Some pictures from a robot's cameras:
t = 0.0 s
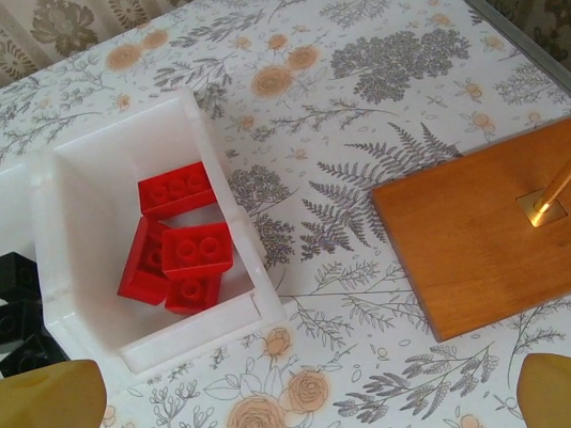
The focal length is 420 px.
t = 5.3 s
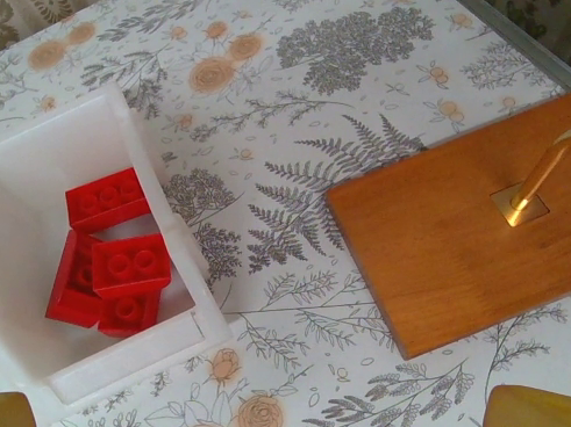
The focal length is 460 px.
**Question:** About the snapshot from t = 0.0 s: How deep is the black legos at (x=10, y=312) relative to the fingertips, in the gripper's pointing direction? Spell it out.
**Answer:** eighteen centimetres

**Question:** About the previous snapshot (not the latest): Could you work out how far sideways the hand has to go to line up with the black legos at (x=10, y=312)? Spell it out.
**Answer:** left by twenty-two centimetres

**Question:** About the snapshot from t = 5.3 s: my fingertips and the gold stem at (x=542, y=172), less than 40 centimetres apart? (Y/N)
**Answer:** Y

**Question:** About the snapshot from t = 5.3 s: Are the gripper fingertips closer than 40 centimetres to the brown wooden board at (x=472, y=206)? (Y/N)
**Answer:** Y

